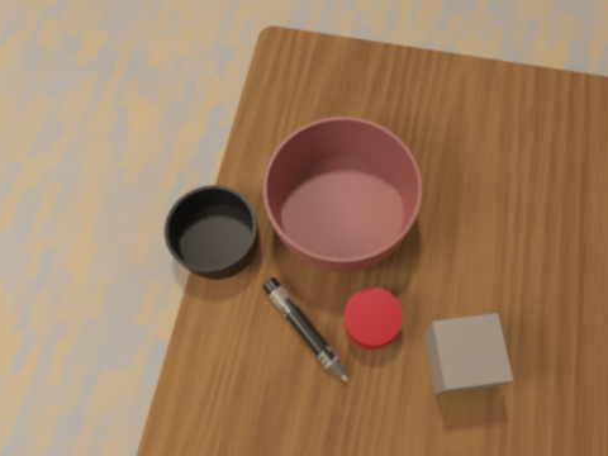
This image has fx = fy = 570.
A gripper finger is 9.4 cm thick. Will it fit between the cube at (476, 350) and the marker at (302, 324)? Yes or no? no
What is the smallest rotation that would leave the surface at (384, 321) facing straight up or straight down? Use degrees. 0 degrees
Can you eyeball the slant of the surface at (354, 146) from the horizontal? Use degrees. 80 degrees
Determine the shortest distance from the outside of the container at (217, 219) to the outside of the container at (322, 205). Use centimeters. 1.0 cm
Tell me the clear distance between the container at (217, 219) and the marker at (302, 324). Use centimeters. 2.0 cm
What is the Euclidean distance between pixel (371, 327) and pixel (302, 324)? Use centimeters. 4.8 cm
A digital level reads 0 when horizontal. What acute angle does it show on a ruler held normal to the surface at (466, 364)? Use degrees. 90 degrees
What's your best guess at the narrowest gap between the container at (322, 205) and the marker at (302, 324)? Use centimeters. 2.2 cm
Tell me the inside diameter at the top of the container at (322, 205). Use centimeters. 10.3 cm
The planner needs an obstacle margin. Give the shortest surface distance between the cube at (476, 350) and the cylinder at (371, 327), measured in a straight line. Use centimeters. 1.8 cm
